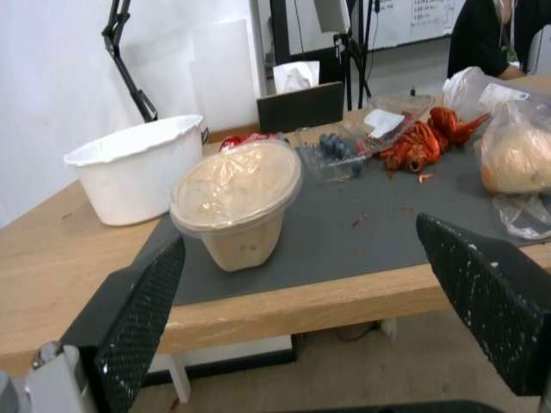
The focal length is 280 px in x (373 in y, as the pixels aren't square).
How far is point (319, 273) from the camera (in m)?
0.27
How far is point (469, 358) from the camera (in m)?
1.10
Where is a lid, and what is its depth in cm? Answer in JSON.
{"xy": [247, 181], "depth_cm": 38.3}
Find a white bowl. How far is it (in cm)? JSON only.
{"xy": [129, 170], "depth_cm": 39.5}
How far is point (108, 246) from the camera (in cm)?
39.7
